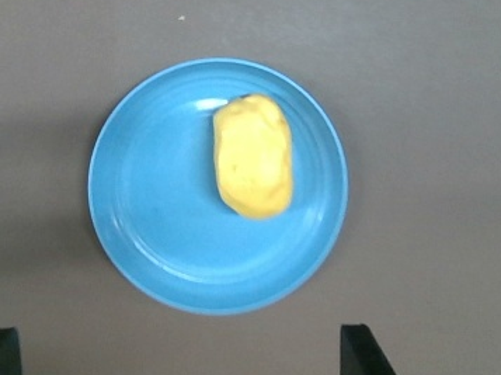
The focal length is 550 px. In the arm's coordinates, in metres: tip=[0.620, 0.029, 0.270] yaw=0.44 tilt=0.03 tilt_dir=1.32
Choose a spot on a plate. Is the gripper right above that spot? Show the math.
Plate: at (164, 207)
Where the gripper would land: (192, 183)
Gap right in the picture ≈ -0.023 m
Gap up in the picture ≈ -0.018 m
Picture right, in the arm's axes = (cos(yaw), sin(yaw)) = (cos(0.44), sin(0.44)) = (0.905, 0.426)
Picture up, in the arm's axes = (-sin(yaw), cos(yaw)) = (-0.426, 0.905)
Move = gap right · picture right + gap up · picture up = -0.023 · (0.905, 0.426) + (-0.018) · (-0.426, 0.905) = (-0.013, -0.026) m
Goal = tip + move = (0.620, 0.029) + (-0.013, -0.026) = (0.607, 0.003) m
Distance to move = √((-0.013)² + (-0.026)²) = 0.029 m
Lined up (within 0.02 m)? 0.029 ≥ 0.02, so no
